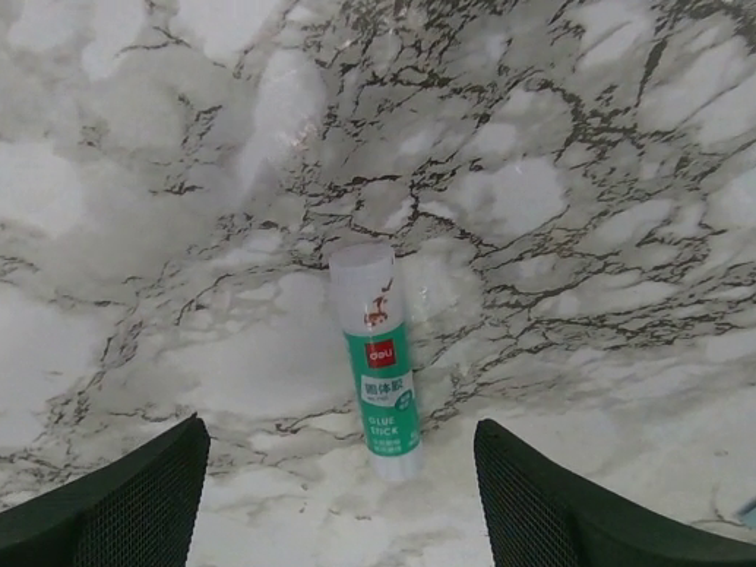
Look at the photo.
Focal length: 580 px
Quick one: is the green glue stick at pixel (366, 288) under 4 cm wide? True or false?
true
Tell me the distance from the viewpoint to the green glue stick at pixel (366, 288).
16.4 cm
